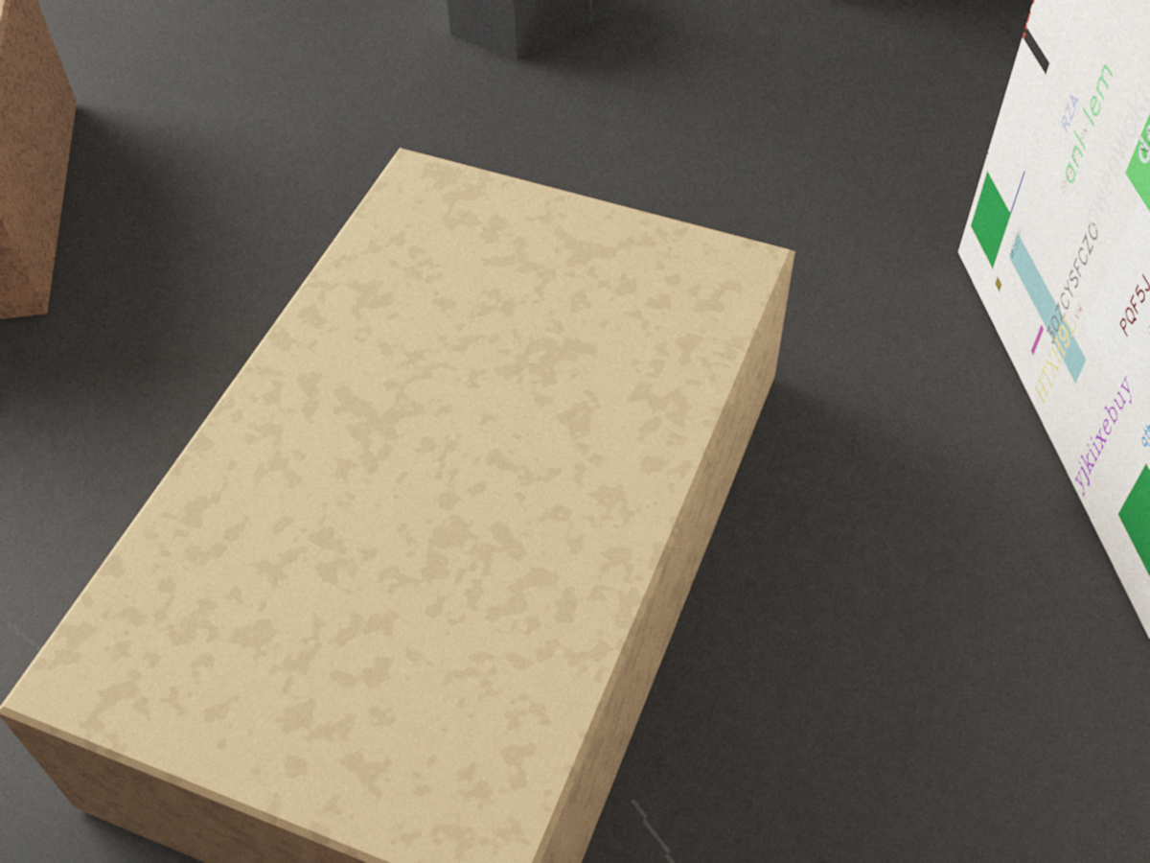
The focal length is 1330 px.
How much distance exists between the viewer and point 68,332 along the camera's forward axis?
0.250 metres

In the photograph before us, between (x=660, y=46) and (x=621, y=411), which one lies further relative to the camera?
(x=660, y=46)

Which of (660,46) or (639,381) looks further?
(660,46)

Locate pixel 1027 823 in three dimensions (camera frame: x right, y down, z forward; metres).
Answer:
(0.065, 0.056, 0.189)

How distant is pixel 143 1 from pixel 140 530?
0.180m

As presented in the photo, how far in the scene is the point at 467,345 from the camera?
0.664 ft

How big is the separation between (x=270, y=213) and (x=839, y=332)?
0.381 feet

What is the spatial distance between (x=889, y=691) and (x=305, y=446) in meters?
0.095

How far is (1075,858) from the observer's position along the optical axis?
18.6cm

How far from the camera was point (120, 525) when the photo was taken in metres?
0.223

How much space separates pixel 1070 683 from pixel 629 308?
3.49 inches

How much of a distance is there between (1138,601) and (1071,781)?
3.3 centimetres

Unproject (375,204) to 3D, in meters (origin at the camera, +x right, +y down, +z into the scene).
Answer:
(-0.033, -0.038, 0.222)

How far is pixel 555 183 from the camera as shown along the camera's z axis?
0.895 ft

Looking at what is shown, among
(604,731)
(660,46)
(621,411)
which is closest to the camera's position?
(604,731)

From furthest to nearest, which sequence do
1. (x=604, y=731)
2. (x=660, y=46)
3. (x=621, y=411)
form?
(x=660, y=46)
(x=621, y=411)
(x=604, y=731)

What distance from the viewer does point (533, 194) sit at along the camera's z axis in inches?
8.77

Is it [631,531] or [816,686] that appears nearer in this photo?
[631,531]

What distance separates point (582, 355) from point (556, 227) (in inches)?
1.10

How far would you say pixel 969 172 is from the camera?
0.273 meters

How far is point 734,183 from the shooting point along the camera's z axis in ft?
0.892

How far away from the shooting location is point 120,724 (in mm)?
165

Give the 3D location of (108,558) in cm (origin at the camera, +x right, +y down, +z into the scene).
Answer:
(-6.3, 1.7, 18.0)
